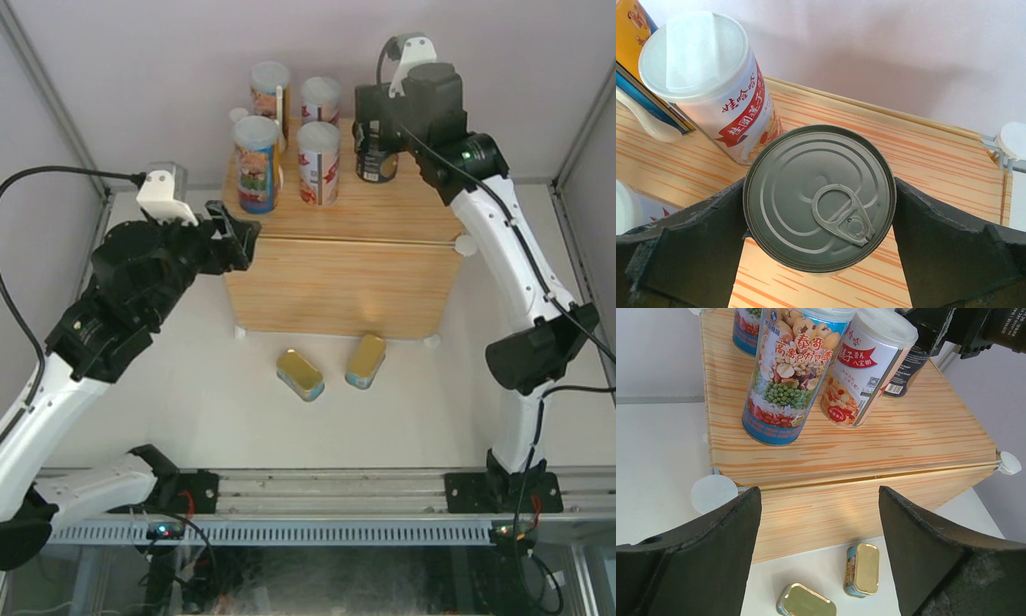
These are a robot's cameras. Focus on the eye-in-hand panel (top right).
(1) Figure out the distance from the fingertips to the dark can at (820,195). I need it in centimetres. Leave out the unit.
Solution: 3.2
